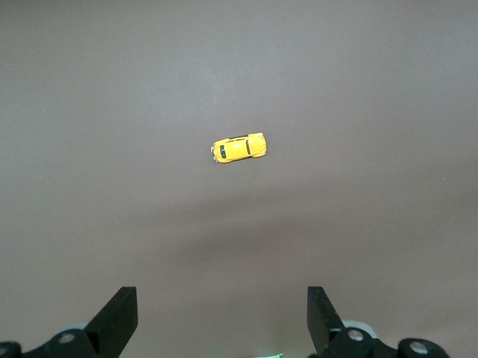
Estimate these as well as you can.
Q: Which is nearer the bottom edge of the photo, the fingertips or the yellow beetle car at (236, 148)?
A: The fingertips.
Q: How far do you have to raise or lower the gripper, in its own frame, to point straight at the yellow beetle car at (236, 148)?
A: Up by 3.6 in.
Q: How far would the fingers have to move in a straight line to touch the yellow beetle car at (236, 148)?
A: 16.5 in.
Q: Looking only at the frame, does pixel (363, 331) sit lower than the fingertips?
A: Yes.
